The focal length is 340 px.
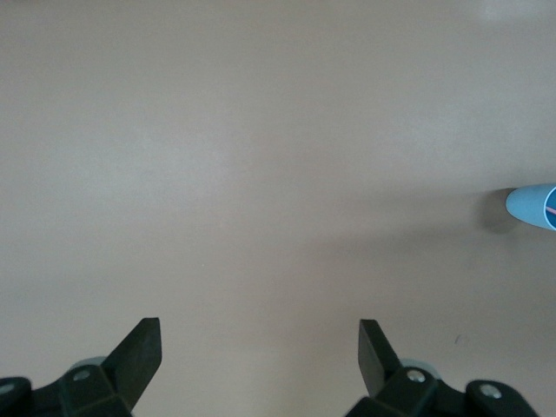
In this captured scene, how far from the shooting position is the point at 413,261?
0.614 m

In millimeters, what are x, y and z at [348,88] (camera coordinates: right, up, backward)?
(119, 216, -585)

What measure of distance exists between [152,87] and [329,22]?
32.5 centimetres

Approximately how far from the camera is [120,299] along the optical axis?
2.002 feet

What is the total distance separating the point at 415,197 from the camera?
1.984ft

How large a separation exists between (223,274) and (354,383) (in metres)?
0.323

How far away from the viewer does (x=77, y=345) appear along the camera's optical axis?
61.6cm

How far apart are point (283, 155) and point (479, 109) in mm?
359

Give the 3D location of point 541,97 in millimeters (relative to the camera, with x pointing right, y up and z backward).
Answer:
(464, 204, -593)

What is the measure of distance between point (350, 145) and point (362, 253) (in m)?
0.195

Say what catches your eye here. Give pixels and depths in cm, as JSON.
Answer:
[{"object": "blue cup", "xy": [531, 206], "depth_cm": 54.0}]

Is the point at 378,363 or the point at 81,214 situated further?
the point at 81,214

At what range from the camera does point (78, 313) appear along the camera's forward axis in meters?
0.611

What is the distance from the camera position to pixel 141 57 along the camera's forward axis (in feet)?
1.885

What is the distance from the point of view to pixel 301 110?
0.588 m

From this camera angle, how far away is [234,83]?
58.1cm

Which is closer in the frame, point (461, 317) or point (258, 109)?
point (258, 109)

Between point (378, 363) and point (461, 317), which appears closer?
point (378, 363)
